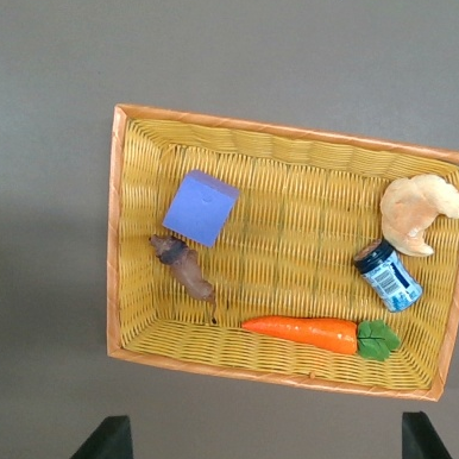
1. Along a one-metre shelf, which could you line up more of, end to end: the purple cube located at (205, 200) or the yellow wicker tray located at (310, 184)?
the purple cube
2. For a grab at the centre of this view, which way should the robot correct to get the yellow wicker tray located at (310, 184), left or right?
right
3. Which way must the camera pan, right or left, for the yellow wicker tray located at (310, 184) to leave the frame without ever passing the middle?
left
